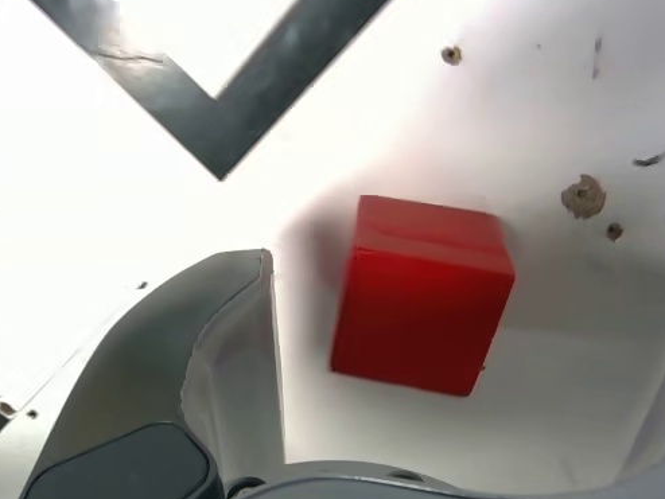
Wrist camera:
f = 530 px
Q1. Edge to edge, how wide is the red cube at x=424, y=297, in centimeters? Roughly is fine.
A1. 4 centimeters

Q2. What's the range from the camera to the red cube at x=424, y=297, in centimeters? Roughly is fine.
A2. 13 centimeters

